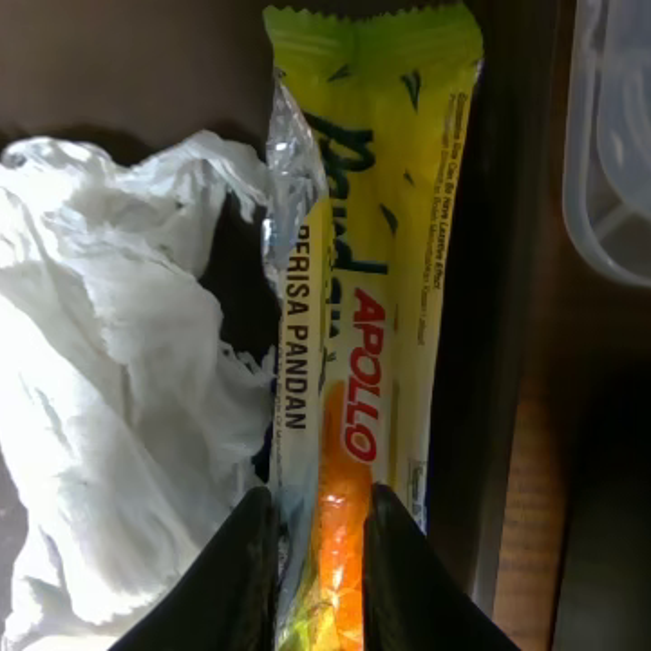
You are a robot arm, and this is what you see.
the white tissue seen at 62,237 separation from fingertips: 2.5 inches
the orange-and-green snack wrapper seen at 380,73 left or right of hand: Right
axial distance tip to the orange-and-green snack wrapper seen at 380,73: 1.5 inches
